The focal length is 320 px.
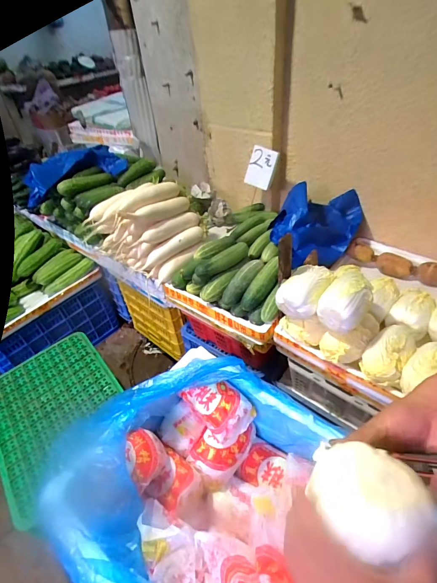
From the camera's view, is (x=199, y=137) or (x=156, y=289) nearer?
(x=156, y=289)

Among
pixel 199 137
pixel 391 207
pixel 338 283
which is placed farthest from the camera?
pixel 199 137

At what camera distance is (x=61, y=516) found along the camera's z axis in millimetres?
553

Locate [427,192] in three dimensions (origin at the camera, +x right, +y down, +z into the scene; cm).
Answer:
(65.6, -31.2, 100.4)

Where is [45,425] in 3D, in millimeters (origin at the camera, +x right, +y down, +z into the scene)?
(-560, 433, 1035)

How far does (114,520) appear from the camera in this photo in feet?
1.864

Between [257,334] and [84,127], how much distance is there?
192.8 cm

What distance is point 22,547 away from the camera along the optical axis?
1089mm

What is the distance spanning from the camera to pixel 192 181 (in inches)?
64.86

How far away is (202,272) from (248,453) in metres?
0.518

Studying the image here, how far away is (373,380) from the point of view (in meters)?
0.748

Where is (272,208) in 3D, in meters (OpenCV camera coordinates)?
(0.235, -0.363, 1.400)

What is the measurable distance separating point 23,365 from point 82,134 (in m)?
1.594

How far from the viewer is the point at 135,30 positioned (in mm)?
1388

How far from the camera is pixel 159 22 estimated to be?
1.272 m

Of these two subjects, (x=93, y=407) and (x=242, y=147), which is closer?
(x=93, y=407)

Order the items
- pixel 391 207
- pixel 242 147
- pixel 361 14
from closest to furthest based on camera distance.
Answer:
pixel 361 14 < pixel 391 207 < pixel 242 147

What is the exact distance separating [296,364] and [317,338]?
125 mm

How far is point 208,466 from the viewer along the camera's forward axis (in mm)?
712

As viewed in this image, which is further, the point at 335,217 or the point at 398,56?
the point at 335,217

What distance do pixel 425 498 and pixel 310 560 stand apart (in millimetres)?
116

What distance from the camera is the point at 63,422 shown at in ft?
3.390

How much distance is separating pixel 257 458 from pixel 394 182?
37.40 inches
